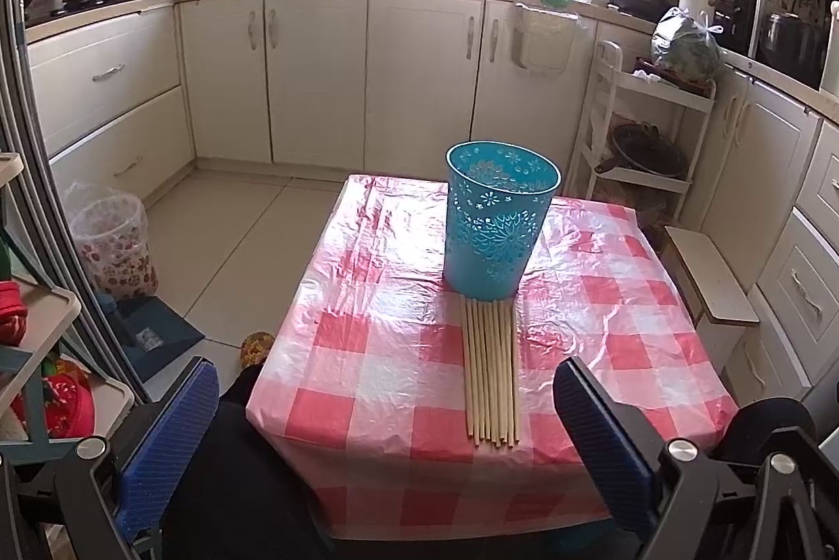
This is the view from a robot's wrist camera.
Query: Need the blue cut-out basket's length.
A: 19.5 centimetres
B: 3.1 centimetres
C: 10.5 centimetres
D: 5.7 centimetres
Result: A: 19.5 centimetres
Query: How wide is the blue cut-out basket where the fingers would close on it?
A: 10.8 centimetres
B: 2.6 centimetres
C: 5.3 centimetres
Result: A: 10.8 centimetres
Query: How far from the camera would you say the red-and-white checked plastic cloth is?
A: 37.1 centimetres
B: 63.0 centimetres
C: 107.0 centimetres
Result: A: 37.1 centimetres
